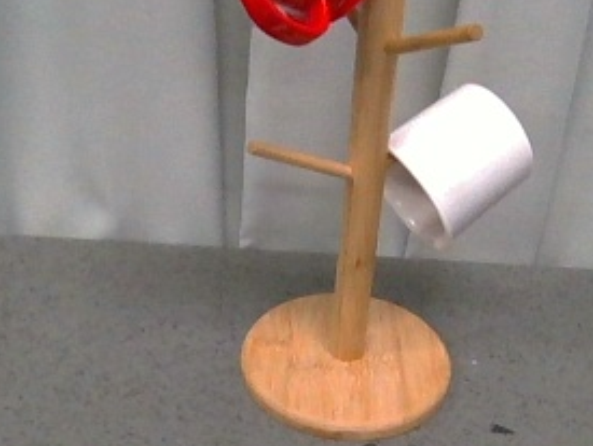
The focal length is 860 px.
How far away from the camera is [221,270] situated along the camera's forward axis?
0.633 meters

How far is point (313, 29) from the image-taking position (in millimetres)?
374

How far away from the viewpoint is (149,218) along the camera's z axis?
653 mm

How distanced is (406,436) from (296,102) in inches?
9.18

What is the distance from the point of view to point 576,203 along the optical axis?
64.5 cm

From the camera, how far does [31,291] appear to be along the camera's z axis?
59.5 centimetres

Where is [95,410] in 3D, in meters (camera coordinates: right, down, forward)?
(-0.117, 0.109, 0.494)

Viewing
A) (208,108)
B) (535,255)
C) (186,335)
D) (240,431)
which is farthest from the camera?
(535,255)

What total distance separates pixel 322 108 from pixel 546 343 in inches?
8.62

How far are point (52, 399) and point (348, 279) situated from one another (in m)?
0.188

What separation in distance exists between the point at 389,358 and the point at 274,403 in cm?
8.3

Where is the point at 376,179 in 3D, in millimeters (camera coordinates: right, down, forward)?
(42, -22, 462)

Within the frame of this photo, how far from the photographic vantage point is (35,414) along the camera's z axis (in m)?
0.489

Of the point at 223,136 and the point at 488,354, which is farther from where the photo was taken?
the point at 223,136

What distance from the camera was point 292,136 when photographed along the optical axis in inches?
23.57

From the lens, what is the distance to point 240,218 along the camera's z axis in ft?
2.149

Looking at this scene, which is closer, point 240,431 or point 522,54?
point 240,431

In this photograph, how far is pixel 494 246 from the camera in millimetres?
662

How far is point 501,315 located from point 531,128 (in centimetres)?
13.1

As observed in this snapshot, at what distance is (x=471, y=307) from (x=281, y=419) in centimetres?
18.6

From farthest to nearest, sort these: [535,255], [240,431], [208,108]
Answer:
[535,255]
[208,108]
[240,431]

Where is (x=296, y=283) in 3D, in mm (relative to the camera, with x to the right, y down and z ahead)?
(0, 44, 622)

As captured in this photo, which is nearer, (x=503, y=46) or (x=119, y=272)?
(x=503, y=46)
